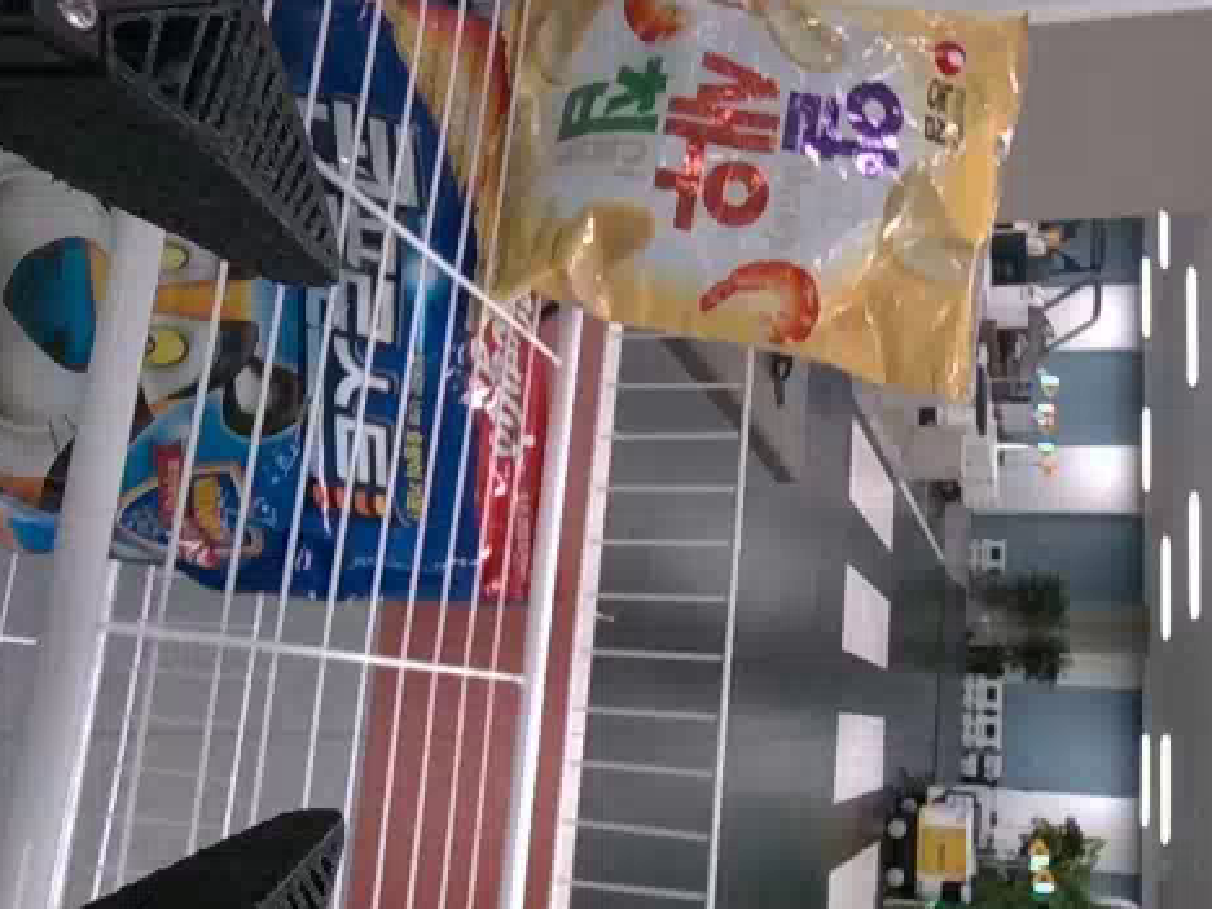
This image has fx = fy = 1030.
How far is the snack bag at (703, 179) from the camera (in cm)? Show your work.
True span: about 22.1 cm
Endpoints: (505, 159), (992, 210)
Span in pixels = sqrt((992 - 505)^2 + (210 - 159)^2) = 490 px
Depth = focal length * true span / span in pixels = 1030 * 22.1 / 490 = 46.5 cm
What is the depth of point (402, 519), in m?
0.46
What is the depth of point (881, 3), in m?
0.46
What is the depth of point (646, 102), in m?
0.44
